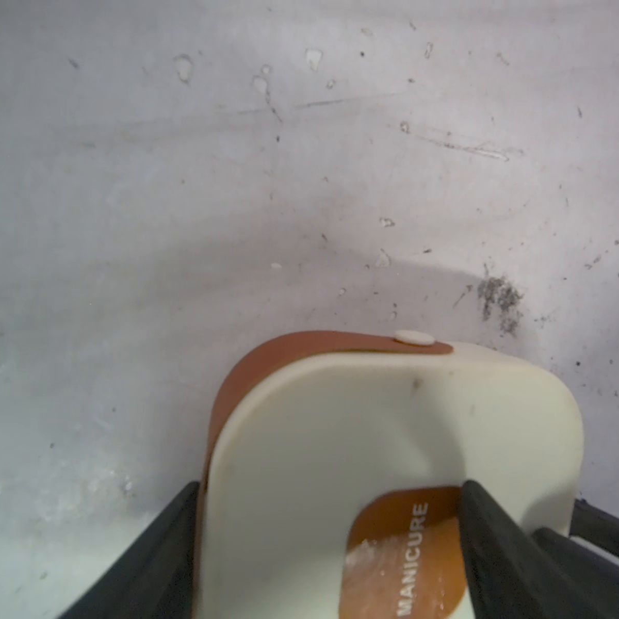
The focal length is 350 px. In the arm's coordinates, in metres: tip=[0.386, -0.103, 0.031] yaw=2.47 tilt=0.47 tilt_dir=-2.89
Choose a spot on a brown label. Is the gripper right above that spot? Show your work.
Brown label: pixel (407, 558)
Spot straight below the gripper: (337, 502)
Error right in the picture ≈ 0.016 m
Error up in the picture ≈ -0.012 m
Picture right, in the arm's axes = (cos(yaw), sin(yaw)) = (cos(2.47), sin(2.47)) = (-0.783, 0.622)
Picture up, in the arm's axes = (-sin(yaw), cos(yaw)) = (-0.622, -0.783)
Move = error right · picture right + error up · picture up = 0.016 · (-0.783, 0.622) + (-0.012) · (-0.622, -0.783) = (-0.005, 0.019) m
New position = tip + move = (0.386, -0.103) + (-0.005, 0.019) = (0.381, -0.084) m
Distance to move = √((-0.005)² + 0.019²) = 0.01965 m
Lined up (within 0.02 m)? 0.01965 < 0.02, so yes
